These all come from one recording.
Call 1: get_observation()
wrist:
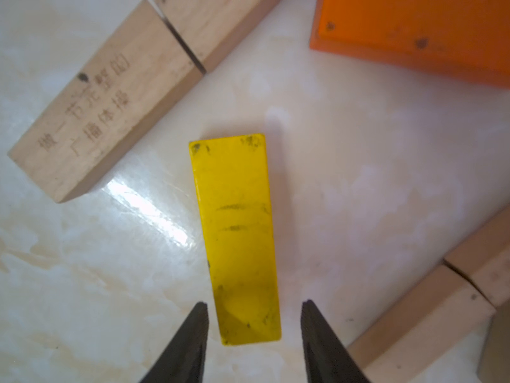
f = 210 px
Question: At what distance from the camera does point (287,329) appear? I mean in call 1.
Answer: Roughly 12.0 centimeters.

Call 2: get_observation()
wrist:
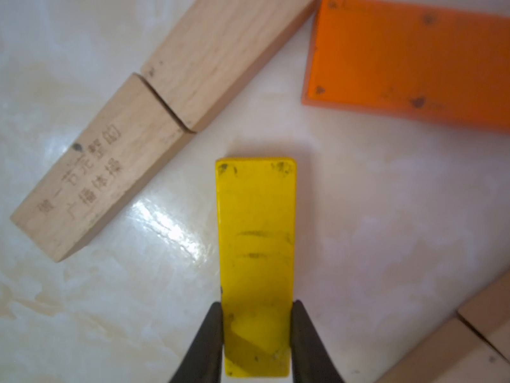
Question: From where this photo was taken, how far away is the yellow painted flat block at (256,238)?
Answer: Roughly 8.1 centimeters.

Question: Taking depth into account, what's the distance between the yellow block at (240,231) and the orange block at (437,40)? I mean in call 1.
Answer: Roughly 9.5 centimeters.

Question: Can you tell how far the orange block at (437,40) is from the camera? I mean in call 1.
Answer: Roughly 7.5 centimeters.

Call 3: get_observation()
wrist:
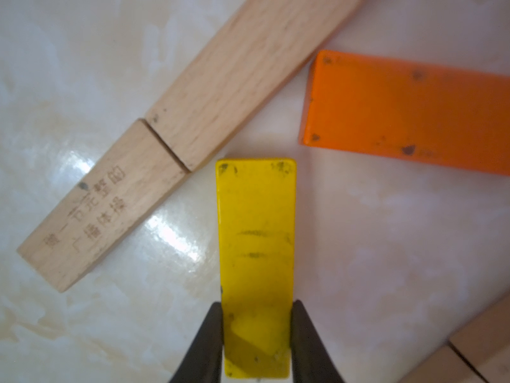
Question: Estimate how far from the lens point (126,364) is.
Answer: Roughly 11.4 centimeters.

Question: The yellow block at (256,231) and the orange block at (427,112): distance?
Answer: Roughly 6.9 centimeters.

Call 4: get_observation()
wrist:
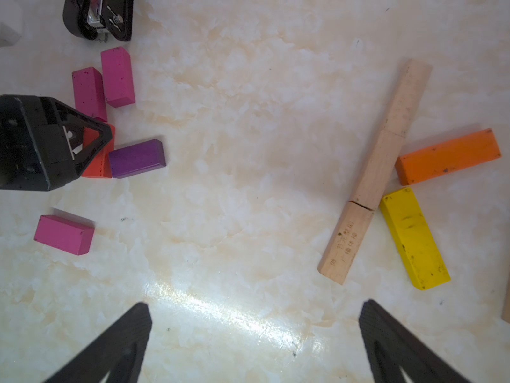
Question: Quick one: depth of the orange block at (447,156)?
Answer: Roughly 21.5 centimeters.

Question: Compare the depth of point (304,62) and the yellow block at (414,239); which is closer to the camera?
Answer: The yellow block at (414,239).

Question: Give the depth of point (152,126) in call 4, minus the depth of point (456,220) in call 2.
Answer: 16.4 centimeters.

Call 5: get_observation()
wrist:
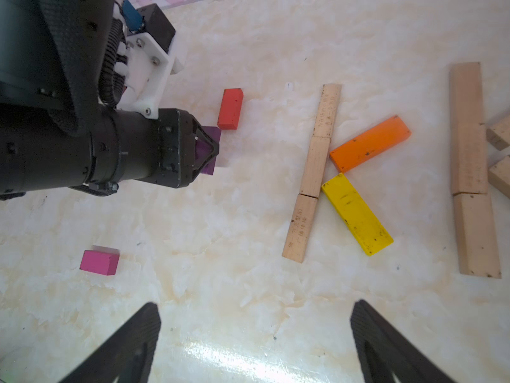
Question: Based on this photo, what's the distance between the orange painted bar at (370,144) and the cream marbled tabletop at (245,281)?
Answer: Roughly 22.3 centimeters.

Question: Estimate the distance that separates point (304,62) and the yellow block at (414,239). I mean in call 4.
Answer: Roughly 21.0 centimeters.

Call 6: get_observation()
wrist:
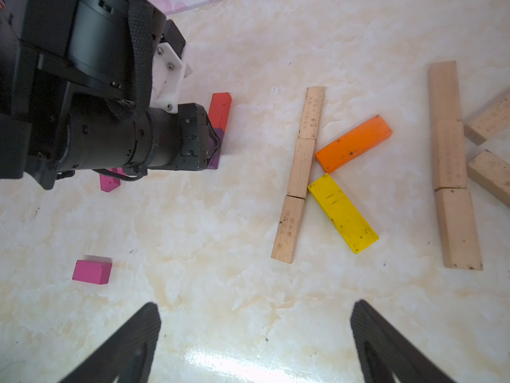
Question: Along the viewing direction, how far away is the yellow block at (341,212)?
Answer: Roughly 25.3 centimeters.

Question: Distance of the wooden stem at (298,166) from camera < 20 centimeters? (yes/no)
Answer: No.

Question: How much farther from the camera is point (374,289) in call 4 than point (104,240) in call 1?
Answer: 12.2 centimeters.

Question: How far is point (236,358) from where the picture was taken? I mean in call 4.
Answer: Roughly 23.2 centimeters.

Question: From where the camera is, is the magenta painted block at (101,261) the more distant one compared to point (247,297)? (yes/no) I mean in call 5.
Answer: Yes.

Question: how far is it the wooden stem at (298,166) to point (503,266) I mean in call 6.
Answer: Roughly 22.1 centimeters.

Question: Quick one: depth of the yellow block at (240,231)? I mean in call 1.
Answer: Roughly 8.6 centimeters.

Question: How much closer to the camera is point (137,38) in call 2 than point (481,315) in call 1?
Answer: 2.2 centimeters.

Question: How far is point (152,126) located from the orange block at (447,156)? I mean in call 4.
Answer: Roughly 32.2 centimeters.

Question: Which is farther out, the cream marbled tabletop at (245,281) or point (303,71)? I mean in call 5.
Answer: Point (303,71).

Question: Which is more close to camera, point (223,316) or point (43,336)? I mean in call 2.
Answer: Point (223,316).

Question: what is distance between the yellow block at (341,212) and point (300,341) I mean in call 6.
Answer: Roughly 14.4 centimeters.

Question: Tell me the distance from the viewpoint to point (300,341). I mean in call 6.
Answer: Roughly 24.3 centimeters.

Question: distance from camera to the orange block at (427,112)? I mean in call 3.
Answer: Roughly 7.2 centimeters.

